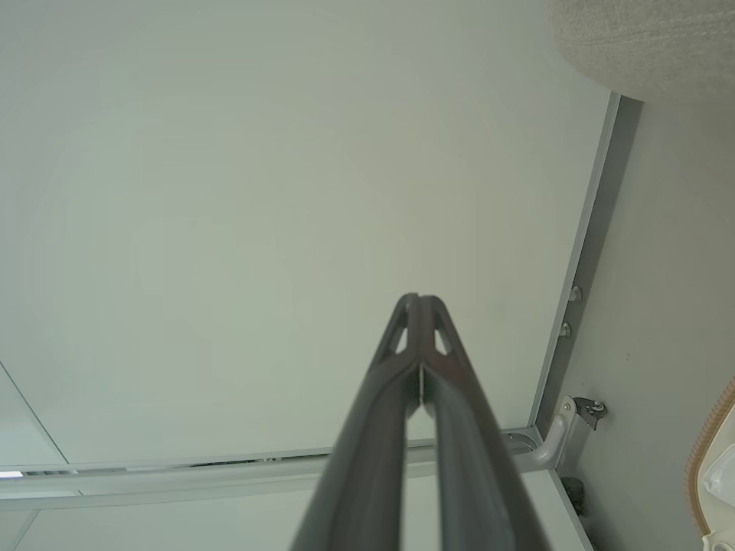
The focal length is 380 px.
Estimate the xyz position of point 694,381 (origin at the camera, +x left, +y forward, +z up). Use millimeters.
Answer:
(-482, 505, -155)

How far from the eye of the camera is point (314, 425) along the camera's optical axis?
2.912 ft

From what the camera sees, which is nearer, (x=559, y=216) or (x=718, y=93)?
(x=718, y=93)

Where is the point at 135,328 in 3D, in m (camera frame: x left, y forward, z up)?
(0.424, 0.744, -0.099)

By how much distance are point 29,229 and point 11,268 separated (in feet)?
0.299

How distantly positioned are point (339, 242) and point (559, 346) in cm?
62.3

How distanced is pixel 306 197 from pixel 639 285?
586mm

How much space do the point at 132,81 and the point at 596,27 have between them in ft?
1.851

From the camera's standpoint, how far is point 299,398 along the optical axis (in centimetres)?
84.6

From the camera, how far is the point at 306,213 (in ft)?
2.124

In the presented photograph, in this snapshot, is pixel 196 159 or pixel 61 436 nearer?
pixel 196 159

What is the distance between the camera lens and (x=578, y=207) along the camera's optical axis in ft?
2.086

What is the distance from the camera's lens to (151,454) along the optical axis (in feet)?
3.049

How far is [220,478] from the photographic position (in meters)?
0.900

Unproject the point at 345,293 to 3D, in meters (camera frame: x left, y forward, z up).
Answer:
(0.040, 0.722, -0.034)

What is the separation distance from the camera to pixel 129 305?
28.33 inches

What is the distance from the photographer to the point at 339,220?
0.653 metres

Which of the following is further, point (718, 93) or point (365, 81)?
point (365, 81)

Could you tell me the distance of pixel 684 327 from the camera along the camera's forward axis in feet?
1.728

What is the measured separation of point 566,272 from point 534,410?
392 millimetres

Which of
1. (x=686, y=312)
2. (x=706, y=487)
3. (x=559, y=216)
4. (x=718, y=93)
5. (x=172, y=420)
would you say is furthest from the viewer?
(x=172, y=420)

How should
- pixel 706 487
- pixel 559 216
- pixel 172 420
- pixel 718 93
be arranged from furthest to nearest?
1. pixel 172 420
2. pixel 559 216
3. pixel 706 487
4. pixel 718 93

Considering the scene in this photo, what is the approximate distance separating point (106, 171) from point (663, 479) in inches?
39.57
